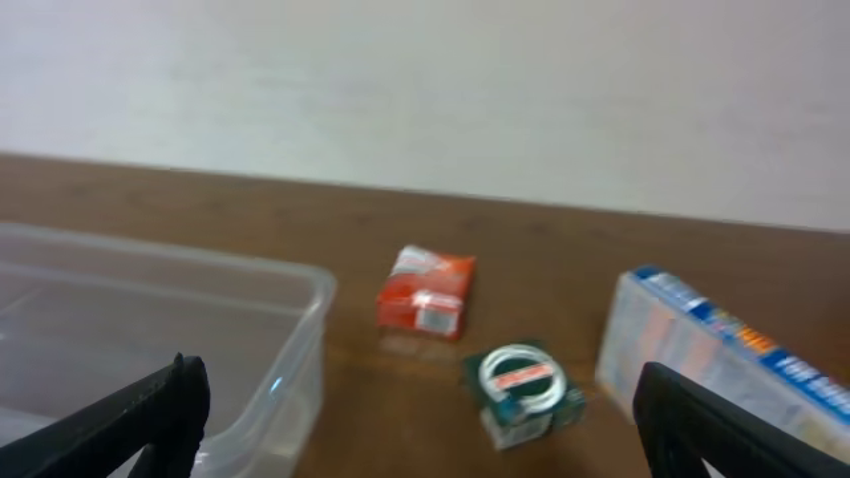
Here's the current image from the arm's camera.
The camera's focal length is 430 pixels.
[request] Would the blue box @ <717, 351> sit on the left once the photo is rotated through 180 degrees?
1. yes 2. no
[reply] 1
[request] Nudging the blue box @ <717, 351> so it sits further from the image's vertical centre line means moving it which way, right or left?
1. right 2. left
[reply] 1
